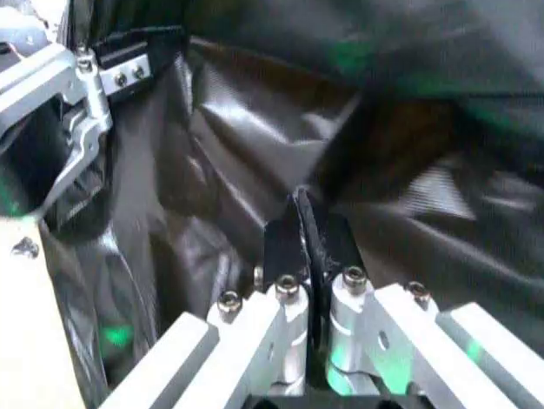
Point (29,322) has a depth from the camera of 435 mm.
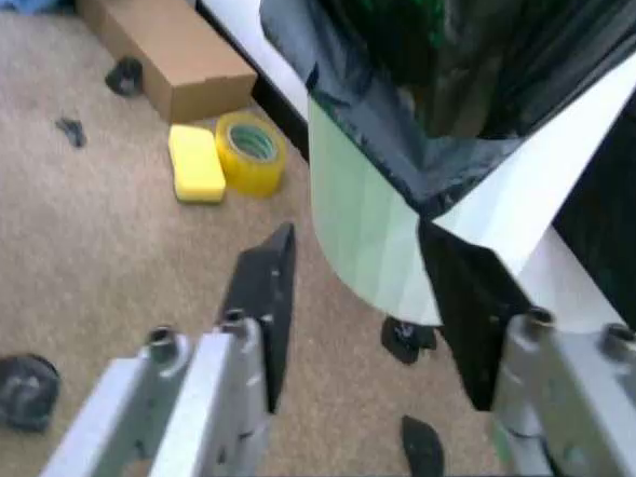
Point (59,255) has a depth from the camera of 382 mm.
